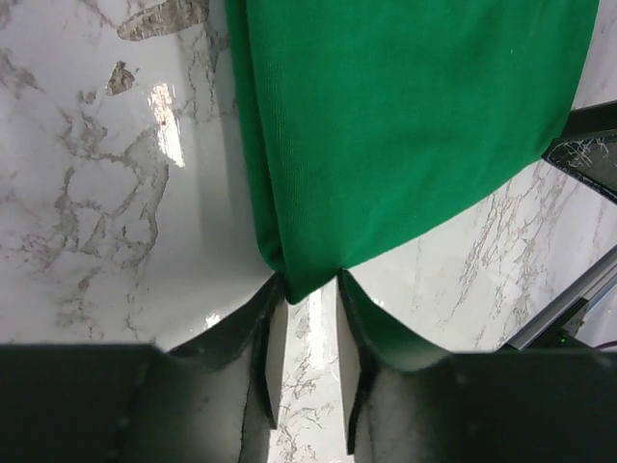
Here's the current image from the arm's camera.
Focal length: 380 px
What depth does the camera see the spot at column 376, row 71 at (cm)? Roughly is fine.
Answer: 13cm
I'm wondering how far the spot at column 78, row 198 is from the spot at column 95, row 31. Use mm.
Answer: 42mm
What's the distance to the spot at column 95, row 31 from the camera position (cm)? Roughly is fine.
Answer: 9cm
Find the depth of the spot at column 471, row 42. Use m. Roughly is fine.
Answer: 0.16m
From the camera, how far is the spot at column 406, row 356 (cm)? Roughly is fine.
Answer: 7cm
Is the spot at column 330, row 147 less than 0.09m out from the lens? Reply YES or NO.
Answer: NO
